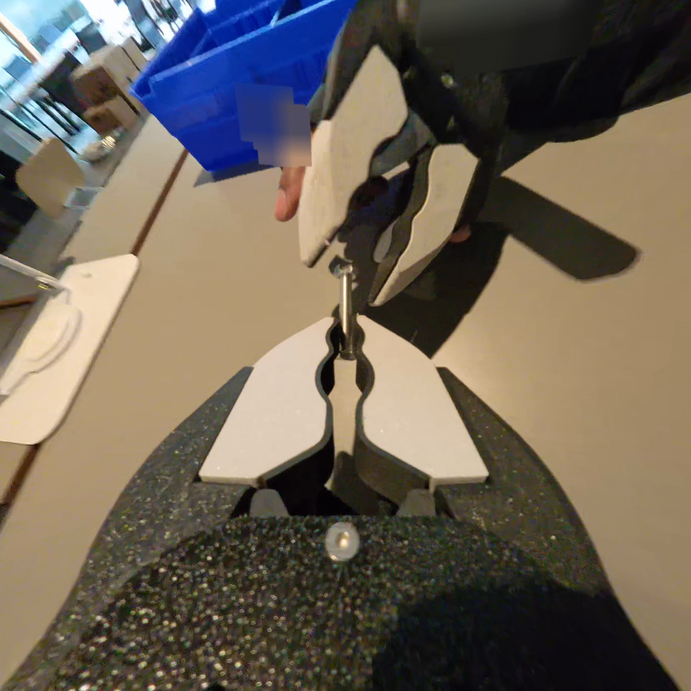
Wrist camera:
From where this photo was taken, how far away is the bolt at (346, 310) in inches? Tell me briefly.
About 5.2 in.
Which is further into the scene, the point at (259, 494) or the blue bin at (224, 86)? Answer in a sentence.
The blue bin at (224, 86) lies farther out.
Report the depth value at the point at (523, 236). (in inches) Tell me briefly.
About 7.9 in from the camera.
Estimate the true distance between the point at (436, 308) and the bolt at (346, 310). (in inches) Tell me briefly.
~3.6 in
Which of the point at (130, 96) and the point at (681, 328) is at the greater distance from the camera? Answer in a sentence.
It's the point at (130, 96).
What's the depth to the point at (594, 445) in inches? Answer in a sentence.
It's roughly 5.5 in from the lens.
